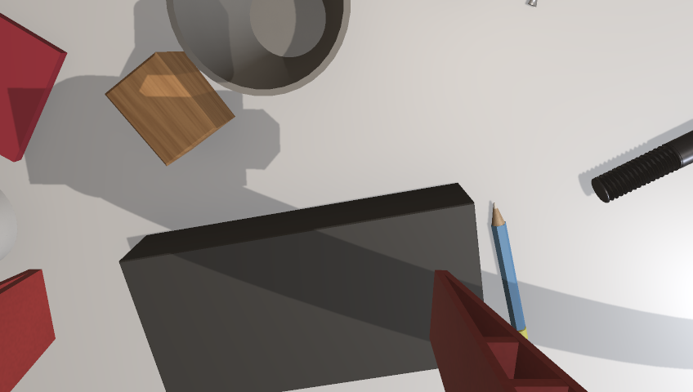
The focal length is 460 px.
(1) What's the as-the-crow-flies distance from the block seen at [170, 104] to the bolt seen at [645, 168]?
(a) 115.4 cm (b) 59.4 cm (c) 30.6 cm (d) 15.8 cm
Solution: (c) 30.6 cm
(2) please estimate depth for the cup seen at [260, 40]
(a) 17.1 cm (b) 5.6 cm (c) 9.8 cm (d) 30.0 cm
Solution: (d) 30.0 cm
(3) Let me know the depth of the spot at [671, 100].
(a) 54.0 cm (b) 157.4 cm (c) 92.2 cm (d) 31.6 cm
Solution: (d) 31.6 cm
(4) Looking at this photo, is the block seen at [170, 104] or the bolt seen at [645, 168] farther from where the picture was taken?
(a) the block (b) the bolt
Solution: (b) the bolt
(5) Tell me the distance from the viewpoint to the box seen at [302, 291].
(a) 20.7 cm (b) 30.9 cm
Solution: (b) 30.9 cm
(6) Between the spot at [391, 13] and the spot at [67, 349], what's closest to the camera?
(a) the spot at [391, 13] (b) the spot at [67, 349]
Solution: (a) the spot at [391, 13]
(7) What's the range from the camera to the pencil seen at [507, 271]?
(a) 34.5 cm (b) 62.4 cm
Solution: (a) 34.5 cm
